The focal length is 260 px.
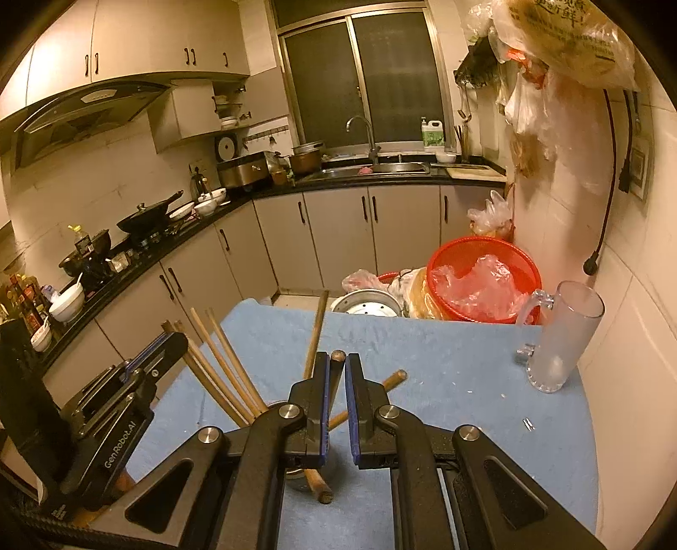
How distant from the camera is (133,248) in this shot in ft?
3.049

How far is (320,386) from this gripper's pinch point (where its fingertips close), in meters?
0.036

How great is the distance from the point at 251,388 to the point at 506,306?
60.8cm

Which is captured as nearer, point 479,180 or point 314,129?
point 479,180

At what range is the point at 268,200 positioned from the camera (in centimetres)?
145.3

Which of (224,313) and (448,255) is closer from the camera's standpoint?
(448,255)

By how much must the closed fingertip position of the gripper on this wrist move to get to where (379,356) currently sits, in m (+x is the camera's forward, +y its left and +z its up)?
(0.272, -0.071, -0.066)

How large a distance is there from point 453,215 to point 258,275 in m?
1.217

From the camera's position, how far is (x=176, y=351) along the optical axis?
6.29 inches

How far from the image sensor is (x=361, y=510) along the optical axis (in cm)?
21.3

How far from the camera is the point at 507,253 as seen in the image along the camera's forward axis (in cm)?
66.0

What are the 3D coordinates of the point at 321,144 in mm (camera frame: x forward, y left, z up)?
(1565, 86, 1010)

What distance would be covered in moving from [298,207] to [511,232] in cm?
112.2

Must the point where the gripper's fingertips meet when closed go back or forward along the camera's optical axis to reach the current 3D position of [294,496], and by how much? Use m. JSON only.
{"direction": "forward", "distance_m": 0.106}

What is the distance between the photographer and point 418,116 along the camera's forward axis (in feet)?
4.655

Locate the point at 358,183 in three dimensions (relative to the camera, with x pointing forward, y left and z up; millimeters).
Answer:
(1245, -121, 559)

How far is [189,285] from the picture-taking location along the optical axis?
43.24 inches

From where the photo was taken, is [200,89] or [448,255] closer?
[448,255]

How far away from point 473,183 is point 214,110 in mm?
1650

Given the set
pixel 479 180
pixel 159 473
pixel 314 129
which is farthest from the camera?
pixel 314 129

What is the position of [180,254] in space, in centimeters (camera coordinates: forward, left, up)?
(103.6, 70.6, 17.5)

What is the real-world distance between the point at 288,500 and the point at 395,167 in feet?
4.922

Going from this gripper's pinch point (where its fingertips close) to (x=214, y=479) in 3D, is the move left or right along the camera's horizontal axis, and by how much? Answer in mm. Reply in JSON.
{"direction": "left", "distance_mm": 34}

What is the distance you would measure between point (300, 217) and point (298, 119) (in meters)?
0.905

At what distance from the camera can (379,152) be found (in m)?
1.587

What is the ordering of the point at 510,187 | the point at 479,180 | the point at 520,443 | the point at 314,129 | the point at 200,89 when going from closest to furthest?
1. the point at 520,443
2. the point at 510,187
3. the point at 479,180
4. the point at 200,89
5. the point at 314,129

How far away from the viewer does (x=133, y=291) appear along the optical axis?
80.4cm
